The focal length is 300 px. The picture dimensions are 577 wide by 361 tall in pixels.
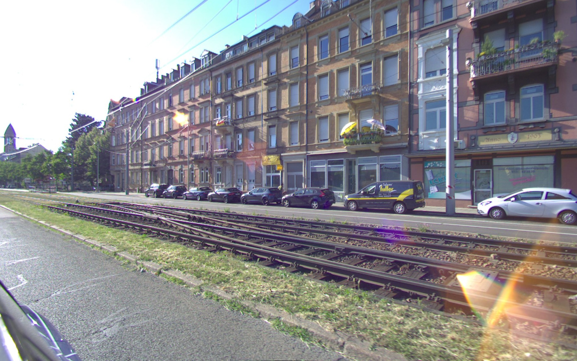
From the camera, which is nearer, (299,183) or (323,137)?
(323,137)

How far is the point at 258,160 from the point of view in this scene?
3155 centimetres

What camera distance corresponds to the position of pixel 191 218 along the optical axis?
41.7ft

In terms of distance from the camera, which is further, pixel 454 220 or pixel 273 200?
pixel 273 200

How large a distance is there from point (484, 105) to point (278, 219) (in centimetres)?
1526

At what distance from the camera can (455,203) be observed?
16111 mm

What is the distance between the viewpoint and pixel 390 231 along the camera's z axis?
9.00m

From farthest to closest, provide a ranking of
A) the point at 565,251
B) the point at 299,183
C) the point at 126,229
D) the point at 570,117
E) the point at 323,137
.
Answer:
the point at 299,183 > the point at 323,137 > the point at 570,117 > the point at 126,229 > the point at 565,251

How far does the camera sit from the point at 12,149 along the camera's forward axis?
118 ft

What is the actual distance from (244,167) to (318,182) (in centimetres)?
886

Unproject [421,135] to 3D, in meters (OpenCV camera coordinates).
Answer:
(9.44, -2.96, 20.60)

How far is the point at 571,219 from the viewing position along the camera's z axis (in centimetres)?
1249

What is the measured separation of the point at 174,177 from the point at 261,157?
18.5m

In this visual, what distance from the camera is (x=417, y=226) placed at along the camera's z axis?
1064 centimetres

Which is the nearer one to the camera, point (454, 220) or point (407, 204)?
point (454, 220)

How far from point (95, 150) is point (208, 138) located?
37125 mm

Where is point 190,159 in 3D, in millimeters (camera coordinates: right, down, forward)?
(-11993, -2461, 38659)

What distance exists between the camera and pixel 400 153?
21.6 m

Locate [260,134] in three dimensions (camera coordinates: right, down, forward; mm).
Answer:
(-2519, -4596, 31465)

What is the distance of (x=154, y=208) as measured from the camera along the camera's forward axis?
17635 mm

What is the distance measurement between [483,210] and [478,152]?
5.32 meters

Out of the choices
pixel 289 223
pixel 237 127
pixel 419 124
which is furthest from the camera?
pixel 237 127

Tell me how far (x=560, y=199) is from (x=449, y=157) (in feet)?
23.2
